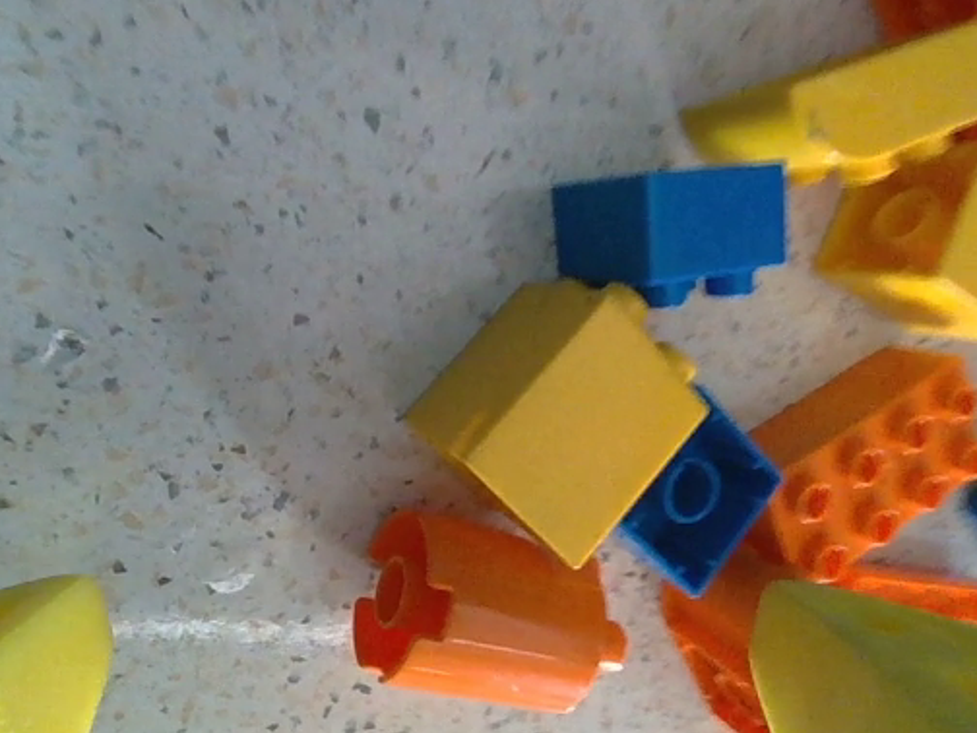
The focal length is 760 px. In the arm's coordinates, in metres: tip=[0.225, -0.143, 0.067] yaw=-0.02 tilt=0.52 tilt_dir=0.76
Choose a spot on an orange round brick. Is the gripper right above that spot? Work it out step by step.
Orange round brick: pixel (487, 613)
Where the gripper would land: (318, 484)
Gap right in the picture ≈ 0.021 m
Gap up in the picture ≈ -0.017 m
Picture right, in the arm's axes = (cos(yaw), sin(yaw)) = (cos(-0.02), sin(-0.02)) = (1.000, -0.020)
Picture up, in the arm's axes = (-sin(yaw), cos(yaw)) = (0.020, 1.000)
Move = gap right × picture right + gap up × picture up = 0.021 × (1.000, -0.020) + (-0.017) × (0.020, 1.000) = (0.021, -0.017) m
Goal = tip + move = (0.225, -0.143) + (0.021, -0.017) = (0.246, -0.160) m
Distance to move = √(0.021² + (-0.017)²) = 0.027 m
Lined up (within 0.02 m)? 0.027 ≥ 0.02, so no
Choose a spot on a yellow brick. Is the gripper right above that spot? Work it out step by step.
Yellow brick: pixel (559, 415)
Where the gripper would land: (318, 484)
Gap right in the picture ≈ 0.034 m
Gap up in the picture ≈ 0.018 m
Picture right, in the arm's axes = (cos(yaw), sin(yaw)) = (cos(-0.02), sin(-0.02)) = (1.000, -0.020)
Picture up, in the arm's axes = (-sin(yaw), cos(yaw)) = (0.020, 1.000)
Move = gap right × picture right + gap up × picture up = 0.034 × (1.000, -0.020) + 0.018 × (0.020, 1.000) = (0.034, 0.017) m
Goal = tip + move = (0.225, -0.143) + (0.034, 0.017) = (0.259, -0.126) m
Distance to move = √(0.034² + 0.017²) = 0.038 m
Lined up (within 0.02 m)? 0.038 ≥ 0.02, so no
